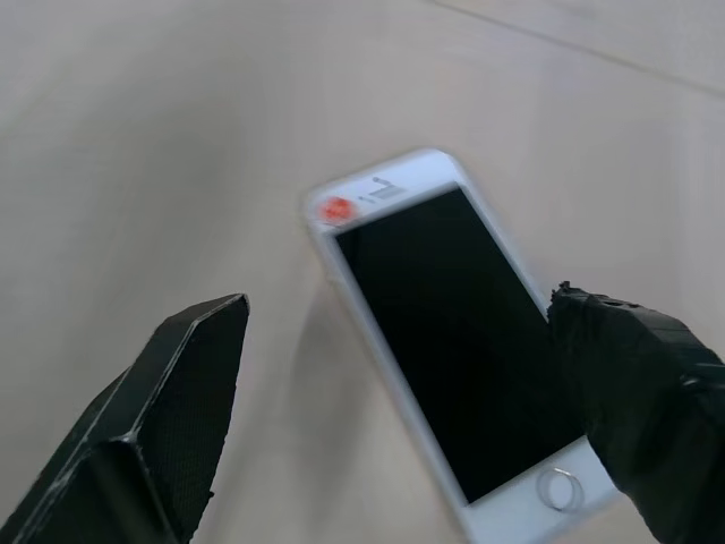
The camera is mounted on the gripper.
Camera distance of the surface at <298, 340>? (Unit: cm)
12.5 cm.
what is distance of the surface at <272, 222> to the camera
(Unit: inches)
Somewhere near 5.5 in.
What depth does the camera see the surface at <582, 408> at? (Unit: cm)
The surface at <582, 408> sits about 8.6 cm away.
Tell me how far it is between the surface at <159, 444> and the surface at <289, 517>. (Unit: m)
Roughly 0.056 m.
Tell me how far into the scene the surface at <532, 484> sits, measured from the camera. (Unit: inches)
Approximately 4.4 in.
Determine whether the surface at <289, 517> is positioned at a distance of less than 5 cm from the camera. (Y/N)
N
